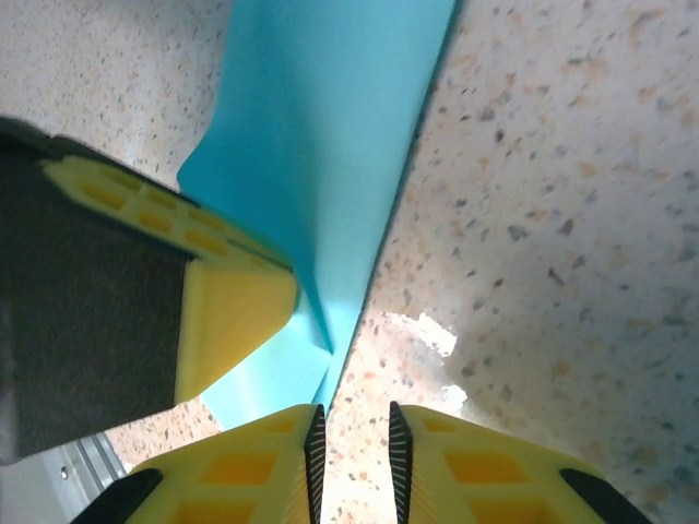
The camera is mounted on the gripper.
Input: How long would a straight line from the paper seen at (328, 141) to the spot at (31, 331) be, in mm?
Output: 86
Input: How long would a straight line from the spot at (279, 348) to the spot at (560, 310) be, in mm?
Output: 92
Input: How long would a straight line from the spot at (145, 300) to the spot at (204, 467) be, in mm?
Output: 35
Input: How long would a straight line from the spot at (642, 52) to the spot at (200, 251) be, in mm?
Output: 91
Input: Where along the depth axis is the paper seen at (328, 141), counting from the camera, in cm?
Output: 12.5
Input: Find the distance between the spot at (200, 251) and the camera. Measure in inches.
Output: 3.6
